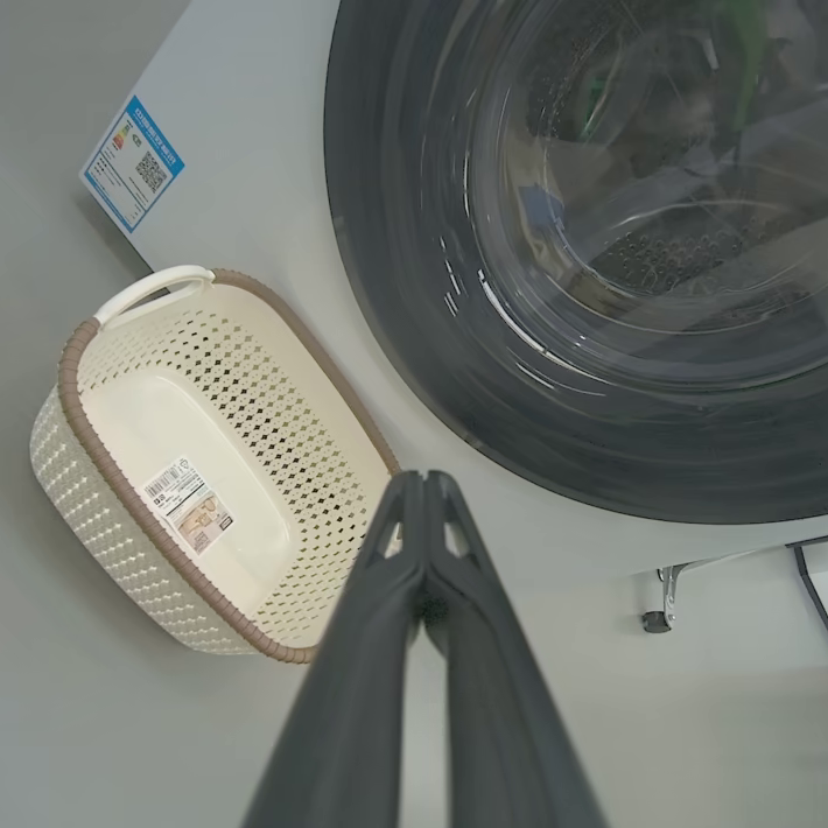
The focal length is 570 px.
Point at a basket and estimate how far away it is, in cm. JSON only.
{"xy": [212, 456], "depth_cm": 55.6}
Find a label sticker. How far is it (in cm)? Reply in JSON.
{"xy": [134, 167], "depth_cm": 50.0}
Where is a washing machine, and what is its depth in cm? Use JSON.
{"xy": [715, 254], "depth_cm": 38.8}
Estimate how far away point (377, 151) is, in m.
0.38
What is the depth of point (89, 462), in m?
0.35
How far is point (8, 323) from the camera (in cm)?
46.4
